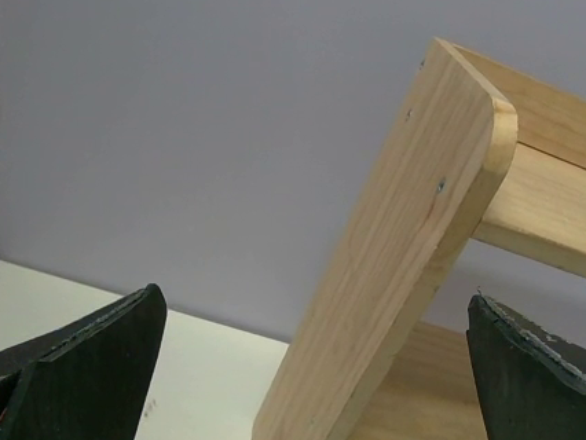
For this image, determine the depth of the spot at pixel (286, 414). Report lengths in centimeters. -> 49.9 cm.
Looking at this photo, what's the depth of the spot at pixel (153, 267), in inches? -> 29.4 in.
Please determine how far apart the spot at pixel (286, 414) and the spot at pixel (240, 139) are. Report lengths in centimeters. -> 32.2 cm.
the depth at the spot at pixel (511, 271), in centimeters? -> 72.2 cm.
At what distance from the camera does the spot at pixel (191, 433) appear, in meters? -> 0.608 m.
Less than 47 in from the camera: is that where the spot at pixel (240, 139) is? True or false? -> True.
